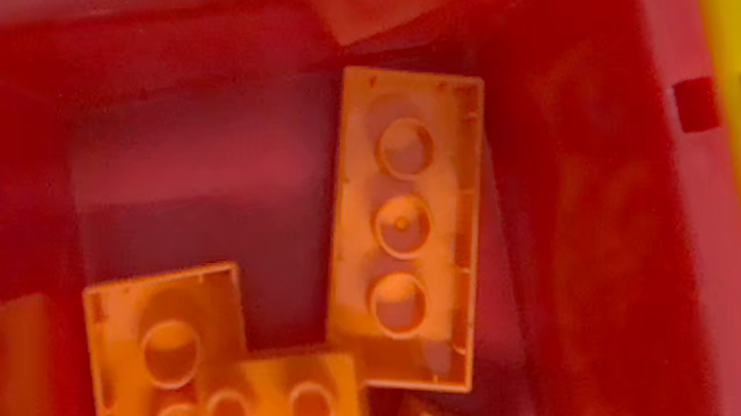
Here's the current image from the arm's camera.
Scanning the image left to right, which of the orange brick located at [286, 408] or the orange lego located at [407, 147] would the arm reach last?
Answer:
The orange lego.
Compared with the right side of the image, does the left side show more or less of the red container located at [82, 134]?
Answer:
More.
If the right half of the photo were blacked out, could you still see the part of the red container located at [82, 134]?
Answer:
Yes.
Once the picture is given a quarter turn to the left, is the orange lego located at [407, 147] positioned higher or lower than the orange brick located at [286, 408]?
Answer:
Higher.
